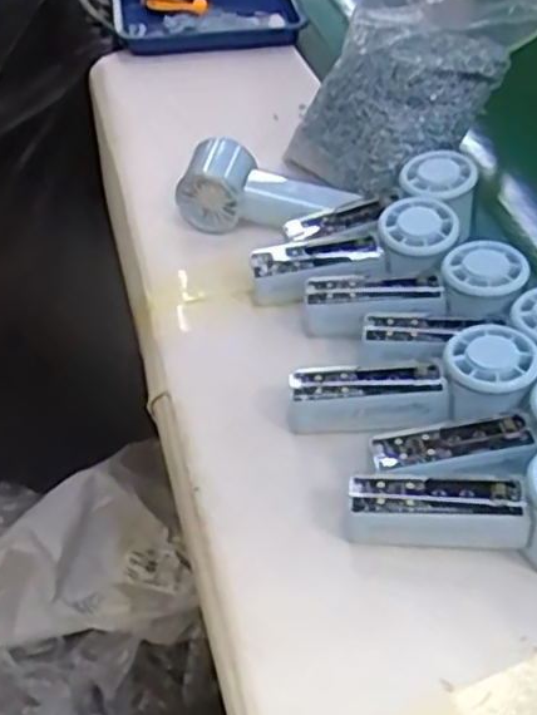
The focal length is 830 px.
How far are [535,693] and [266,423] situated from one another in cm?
23.0

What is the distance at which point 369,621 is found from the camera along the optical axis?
1.412 feet

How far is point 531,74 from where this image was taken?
101.1 cm

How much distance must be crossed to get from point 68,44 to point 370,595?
75.8cm

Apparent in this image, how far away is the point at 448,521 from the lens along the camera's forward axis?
0.440 meters

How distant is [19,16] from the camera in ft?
4.918

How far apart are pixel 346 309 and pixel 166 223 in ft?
0.630

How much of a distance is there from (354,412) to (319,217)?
0.192m

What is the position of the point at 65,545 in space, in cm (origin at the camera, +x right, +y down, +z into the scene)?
(-29.1, 27.0, 117.8)

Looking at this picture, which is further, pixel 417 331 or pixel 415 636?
pixel 417 331

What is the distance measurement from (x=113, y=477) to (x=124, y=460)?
34 millimetres

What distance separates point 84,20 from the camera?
3.130 ft

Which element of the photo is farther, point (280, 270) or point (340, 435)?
point (280, 270)

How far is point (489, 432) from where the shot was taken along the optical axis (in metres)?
0.472

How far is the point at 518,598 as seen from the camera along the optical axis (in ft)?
1.432

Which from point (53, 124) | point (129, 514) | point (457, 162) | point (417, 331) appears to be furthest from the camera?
point (129, 514)

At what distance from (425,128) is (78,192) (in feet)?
1.398

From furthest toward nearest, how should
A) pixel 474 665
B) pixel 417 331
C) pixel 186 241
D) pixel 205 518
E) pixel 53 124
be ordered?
pixel 53 124
pixel 186 241
pixel 417 331
pixel 205 518
pixel 474 665

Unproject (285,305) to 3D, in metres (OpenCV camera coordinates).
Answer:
(0.012, -0.037, 0.604)

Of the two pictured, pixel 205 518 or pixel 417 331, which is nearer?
pixel 205 518

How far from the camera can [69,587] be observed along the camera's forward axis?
117.5 cm

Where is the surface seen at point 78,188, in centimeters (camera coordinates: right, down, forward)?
(-20.5, -18.1, 91.8)

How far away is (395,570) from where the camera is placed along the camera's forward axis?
45.7cm
